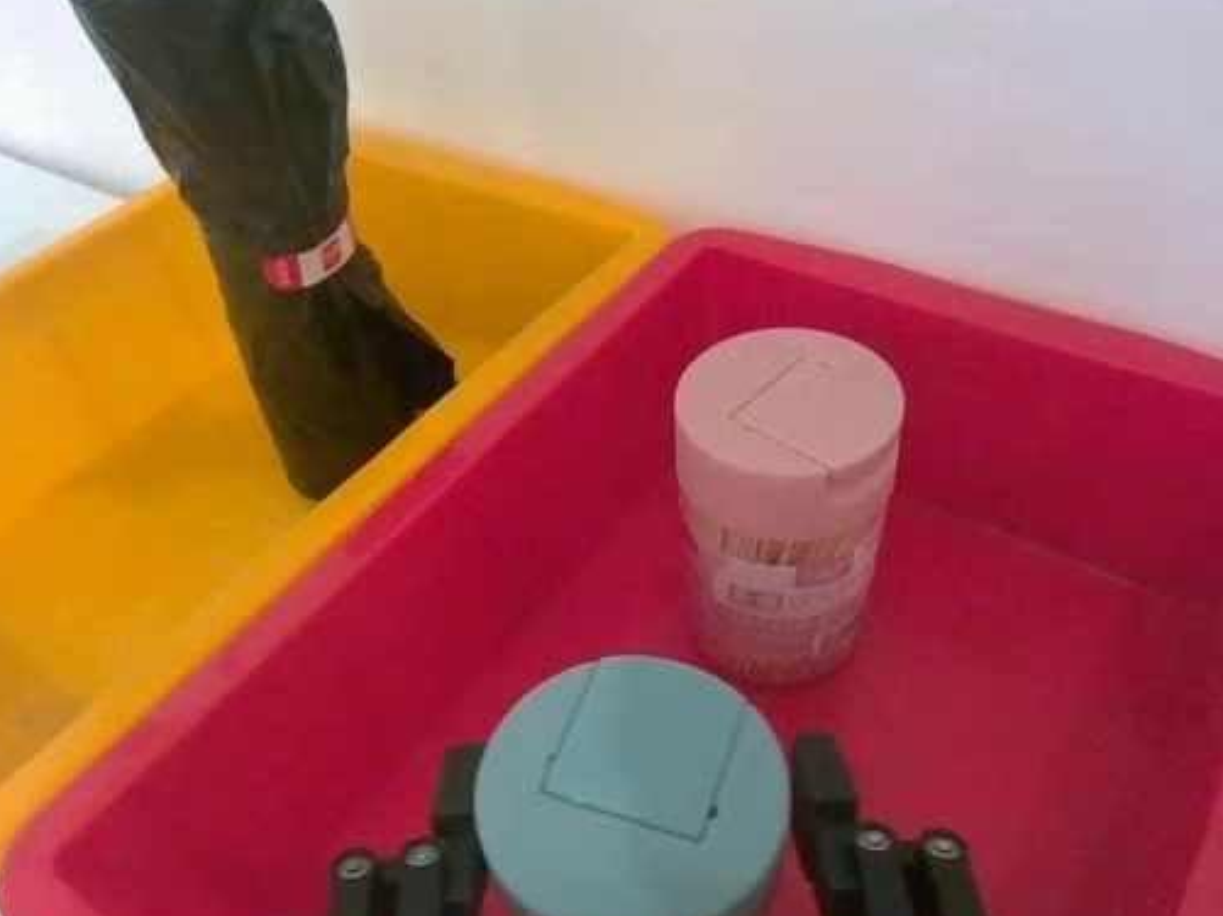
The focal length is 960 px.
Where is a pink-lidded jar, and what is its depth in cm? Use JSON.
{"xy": [787, 494], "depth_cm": 19.8}
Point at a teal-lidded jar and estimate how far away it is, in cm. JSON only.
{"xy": [621, 799], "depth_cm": 15.0}
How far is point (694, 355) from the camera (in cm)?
29.0
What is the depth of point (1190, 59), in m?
0.203
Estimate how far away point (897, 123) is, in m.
0.248
